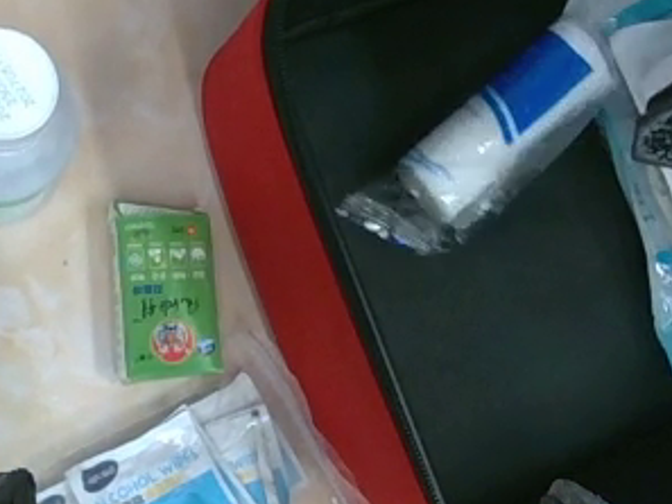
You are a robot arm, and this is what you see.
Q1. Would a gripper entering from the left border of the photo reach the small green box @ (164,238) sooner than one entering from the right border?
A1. Yes.

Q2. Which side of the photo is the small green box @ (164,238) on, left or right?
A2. Left.

